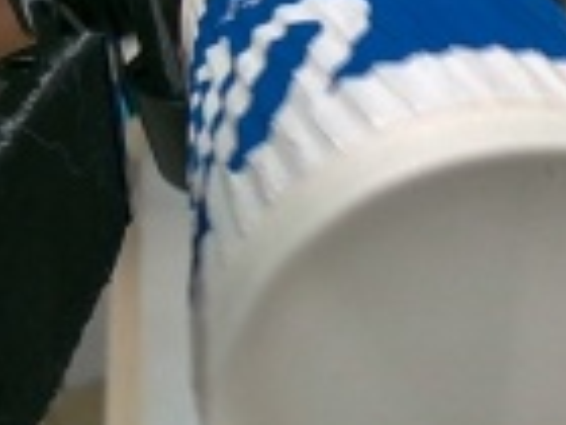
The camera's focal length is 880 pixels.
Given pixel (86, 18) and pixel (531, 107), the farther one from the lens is pixel (86, 18).
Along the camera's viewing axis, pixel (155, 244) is 0.360 meters out.
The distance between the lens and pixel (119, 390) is 0.306 meters.
